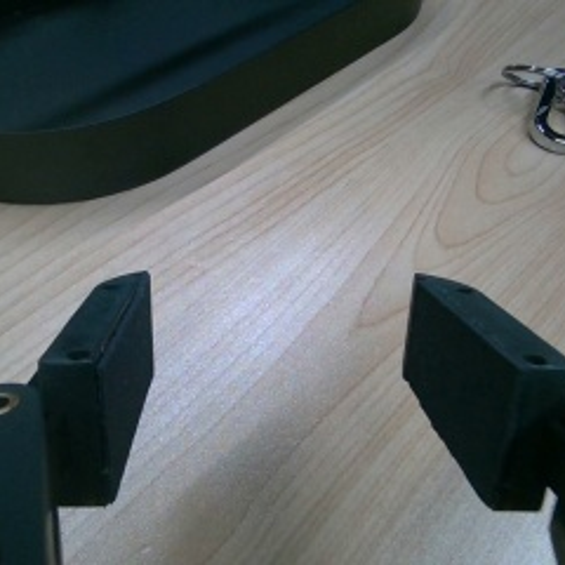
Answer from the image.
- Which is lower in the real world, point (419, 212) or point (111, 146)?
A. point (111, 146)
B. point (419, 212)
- B
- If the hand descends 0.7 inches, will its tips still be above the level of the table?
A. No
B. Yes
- B
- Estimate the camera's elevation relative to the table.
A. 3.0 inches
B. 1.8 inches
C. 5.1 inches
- C
